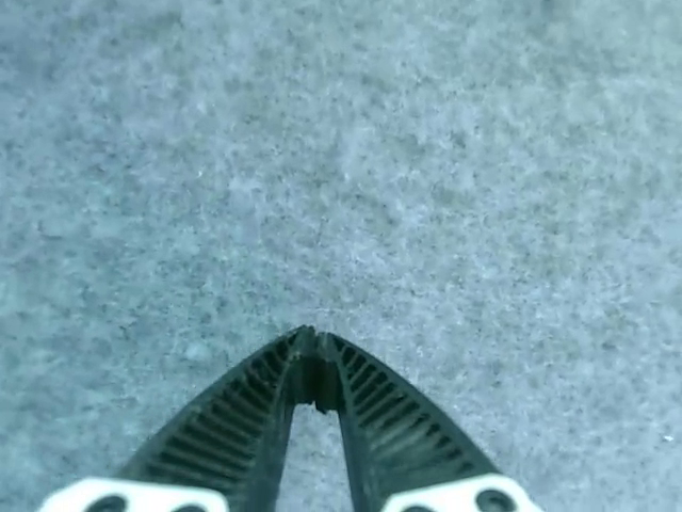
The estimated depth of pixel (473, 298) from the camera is 0.150 m.
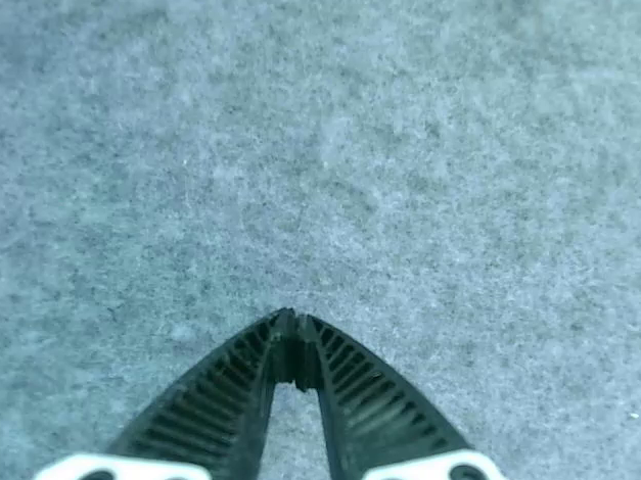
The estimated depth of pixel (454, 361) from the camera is 0.145 m.
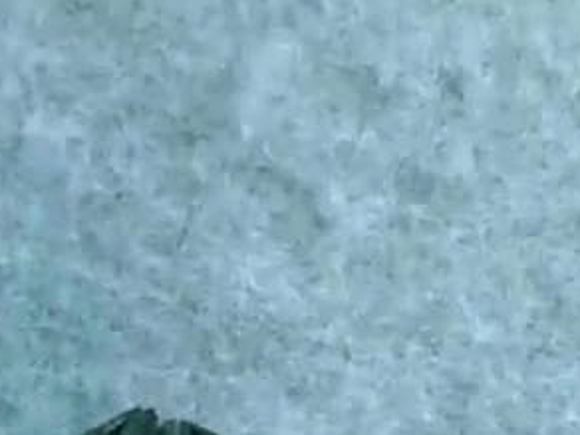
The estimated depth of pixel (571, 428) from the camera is 0.158 m.
